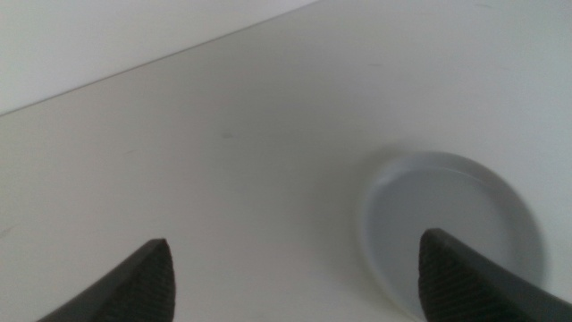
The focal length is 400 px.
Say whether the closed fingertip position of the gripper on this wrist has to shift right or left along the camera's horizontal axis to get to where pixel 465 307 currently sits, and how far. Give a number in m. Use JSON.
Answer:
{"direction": "right", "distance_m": 0.037}

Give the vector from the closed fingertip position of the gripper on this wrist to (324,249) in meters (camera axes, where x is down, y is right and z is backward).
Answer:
(0.062, 0.037, -0.304)

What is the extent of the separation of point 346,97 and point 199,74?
0.199 m

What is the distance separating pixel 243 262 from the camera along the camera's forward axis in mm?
416

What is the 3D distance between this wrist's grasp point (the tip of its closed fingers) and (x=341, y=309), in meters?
0.302

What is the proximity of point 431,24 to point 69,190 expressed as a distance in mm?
550

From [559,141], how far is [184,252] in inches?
18.72

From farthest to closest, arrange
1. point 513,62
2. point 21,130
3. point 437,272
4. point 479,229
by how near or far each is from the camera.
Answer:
point 513,62 → point 21,130 → point 479,229 → point 437,272

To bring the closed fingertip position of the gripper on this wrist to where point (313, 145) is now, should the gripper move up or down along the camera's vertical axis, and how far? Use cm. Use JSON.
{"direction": "up", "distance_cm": 5.1}

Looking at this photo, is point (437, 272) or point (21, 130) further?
point (21, 130)

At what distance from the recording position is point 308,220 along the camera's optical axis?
0.442 meters

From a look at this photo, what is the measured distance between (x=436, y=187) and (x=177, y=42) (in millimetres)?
373

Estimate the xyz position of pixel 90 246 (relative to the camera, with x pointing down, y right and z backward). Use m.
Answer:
(0.088, -0.200, -0.418)

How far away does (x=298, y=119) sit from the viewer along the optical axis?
51.5 centimetres

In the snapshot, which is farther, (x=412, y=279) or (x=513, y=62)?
(x=513, y=62)

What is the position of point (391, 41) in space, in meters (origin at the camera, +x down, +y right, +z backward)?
(-0.177, 0.157, -0.600)

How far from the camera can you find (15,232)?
0.428 m

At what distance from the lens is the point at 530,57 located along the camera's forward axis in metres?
0.595

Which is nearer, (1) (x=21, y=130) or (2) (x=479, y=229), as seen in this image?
(2) (x=479, y=229)

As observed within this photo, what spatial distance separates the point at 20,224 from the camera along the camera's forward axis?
0.433m

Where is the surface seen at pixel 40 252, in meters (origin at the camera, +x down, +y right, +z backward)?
(0.094, -0.250, -0.416)

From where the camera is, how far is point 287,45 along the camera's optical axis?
1.918ft

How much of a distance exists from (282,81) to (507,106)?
0.301 metres

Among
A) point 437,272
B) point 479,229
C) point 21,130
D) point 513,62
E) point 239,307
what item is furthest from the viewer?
point 513,62

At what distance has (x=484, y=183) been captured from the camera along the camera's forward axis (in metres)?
0.453

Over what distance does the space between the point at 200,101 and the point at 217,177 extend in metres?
0.117

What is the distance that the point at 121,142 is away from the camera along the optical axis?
1.599 feet
